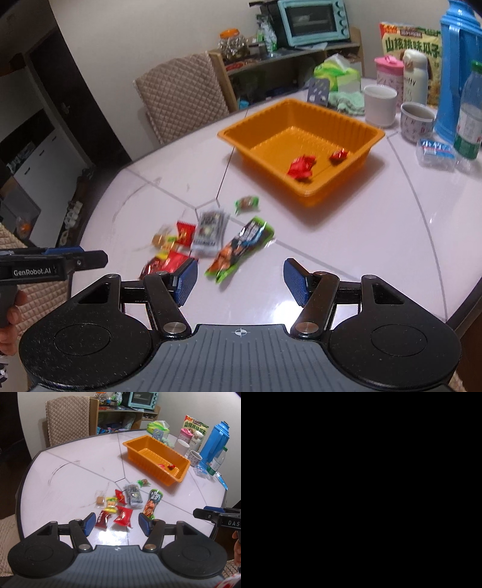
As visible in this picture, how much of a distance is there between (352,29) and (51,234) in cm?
301.0

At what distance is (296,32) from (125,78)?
3.428ft

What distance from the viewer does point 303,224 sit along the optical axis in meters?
0.335

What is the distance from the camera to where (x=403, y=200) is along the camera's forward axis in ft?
0.988

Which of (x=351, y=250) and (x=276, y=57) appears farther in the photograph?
(x=276, y=57)

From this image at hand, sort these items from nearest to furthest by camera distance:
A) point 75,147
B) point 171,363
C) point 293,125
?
point 171,363 < point 293,125 < point 75,147

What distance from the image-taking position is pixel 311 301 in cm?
7.1

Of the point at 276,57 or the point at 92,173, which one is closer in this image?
the point at 276,57

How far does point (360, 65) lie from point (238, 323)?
1.519 m

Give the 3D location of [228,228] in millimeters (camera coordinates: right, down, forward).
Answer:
(-19, 33, 373)

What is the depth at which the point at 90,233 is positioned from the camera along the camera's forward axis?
1.608 ft

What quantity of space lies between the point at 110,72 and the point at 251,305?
1.470 meters

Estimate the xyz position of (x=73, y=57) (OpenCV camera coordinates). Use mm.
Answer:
(-1022, -935, 863)

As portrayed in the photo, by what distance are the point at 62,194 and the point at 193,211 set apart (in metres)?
2.561

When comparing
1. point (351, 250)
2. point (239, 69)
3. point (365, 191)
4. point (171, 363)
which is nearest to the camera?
point (171, 363)

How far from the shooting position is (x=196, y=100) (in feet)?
3.679

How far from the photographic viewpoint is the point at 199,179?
0.490 metres

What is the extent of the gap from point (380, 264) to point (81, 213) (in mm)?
2593

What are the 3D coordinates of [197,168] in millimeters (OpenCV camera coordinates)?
(-99, -96, 521)

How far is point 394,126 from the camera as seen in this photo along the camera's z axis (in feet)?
1.402

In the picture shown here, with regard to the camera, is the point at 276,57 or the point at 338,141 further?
the point at 276,57

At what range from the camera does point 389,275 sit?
23.8 cm

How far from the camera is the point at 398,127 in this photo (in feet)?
1.384
